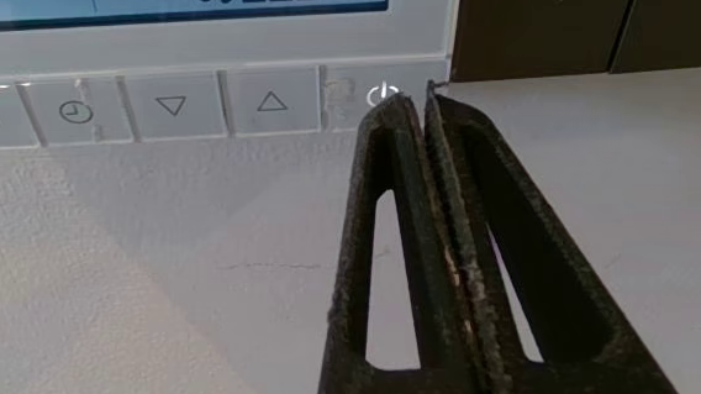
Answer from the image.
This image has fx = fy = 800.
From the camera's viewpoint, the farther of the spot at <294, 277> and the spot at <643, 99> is the spot at <294, 277>.
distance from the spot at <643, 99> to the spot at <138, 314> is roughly 13.2cm
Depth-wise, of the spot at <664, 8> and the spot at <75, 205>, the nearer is the spot at <664, 8>.
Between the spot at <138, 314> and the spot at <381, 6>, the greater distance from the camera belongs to the spot at <138, 314>.
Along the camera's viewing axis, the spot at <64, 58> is 11.6cm out.
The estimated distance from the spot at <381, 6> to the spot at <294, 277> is 9.9cm.
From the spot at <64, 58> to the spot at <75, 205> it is 6.4cm.
